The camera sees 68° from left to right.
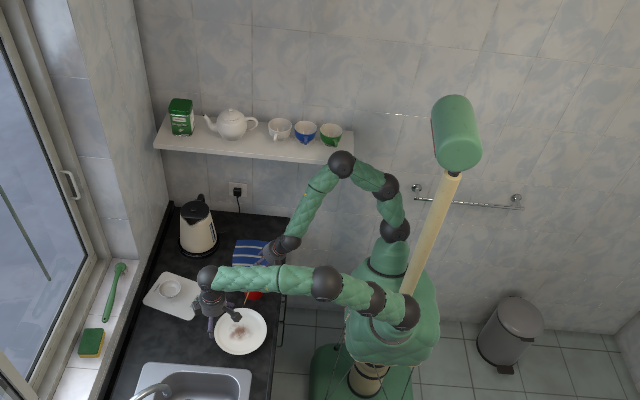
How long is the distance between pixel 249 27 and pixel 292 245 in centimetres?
77.5

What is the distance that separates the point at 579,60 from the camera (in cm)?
166.4

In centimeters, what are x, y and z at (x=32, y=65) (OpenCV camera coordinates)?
(-75.7, -35.4, 126.1)

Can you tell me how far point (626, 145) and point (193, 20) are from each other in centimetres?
172.6

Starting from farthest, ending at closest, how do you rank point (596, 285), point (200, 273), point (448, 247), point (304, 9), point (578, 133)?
1. point (596, 285)
2. point (448, 247)
3. point (578, 133)
4. point (304, 9)
5. point (200, 273)

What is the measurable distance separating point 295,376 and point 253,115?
4.805 feet

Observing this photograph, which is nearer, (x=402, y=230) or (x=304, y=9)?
(x=304, y=9)

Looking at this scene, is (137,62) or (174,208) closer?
(137,62)

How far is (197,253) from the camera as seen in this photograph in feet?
6.76

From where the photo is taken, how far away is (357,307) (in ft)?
4.57

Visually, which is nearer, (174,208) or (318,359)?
(174,208)

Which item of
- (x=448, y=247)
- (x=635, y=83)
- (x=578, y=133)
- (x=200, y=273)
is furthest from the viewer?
(x=448, y=247)

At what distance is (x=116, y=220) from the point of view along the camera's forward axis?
5.698 feet

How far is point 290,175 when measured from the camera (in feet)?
6.90

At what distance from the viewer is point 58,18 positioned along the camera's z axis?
1195mm

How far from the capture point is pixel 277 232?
7.302ft

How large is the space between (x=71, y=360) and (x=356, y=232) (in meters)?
1.32

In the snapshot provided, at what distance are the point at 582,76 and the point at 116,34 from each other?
5.182 feet

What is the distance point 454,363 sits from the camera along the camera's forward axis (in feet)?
8.93

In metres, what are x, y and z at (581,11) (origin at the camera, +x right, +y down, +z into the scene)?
(0.842, -0.607, 1.543)

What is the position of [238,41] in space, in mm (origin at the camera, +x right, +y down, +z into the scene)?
(-283, -550, 1662)

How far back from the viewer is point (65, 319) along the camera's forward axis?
5.363 feet

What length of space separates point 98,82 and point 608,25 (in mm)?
1613
